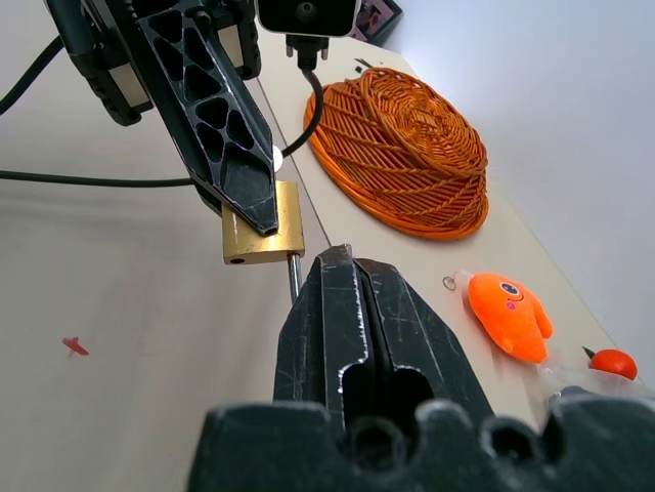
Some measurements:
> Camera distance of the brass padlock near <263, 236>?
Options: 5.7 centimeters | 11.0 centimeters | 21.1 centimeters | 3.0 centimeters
11.0 centimeters
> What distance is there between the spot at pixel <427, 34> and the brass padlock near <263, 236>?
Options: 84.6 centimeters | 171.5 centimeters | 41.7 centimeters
84.6 centimeters
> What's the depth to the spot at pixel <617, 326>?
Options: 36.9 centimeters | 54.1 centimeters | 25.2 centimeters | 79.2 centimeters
54.1 centimeters
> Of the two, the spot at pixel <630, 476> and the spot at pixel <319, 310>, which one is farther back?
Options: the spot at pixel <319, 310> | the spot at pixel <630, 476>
the spot at pixel <319, 310>
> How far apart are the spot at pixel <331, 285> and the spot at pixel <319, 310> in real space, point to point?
0.7 centimeters
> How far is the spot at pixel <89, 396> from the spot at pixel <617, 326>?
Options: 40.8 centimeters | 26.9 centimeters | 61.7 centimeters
61.7 centimeters
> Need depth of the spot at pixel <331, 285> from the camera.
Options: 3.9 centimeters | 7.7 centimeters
7.7 centimeters
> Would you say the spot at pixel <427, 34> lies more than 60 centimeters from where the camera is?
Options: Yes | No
Yes
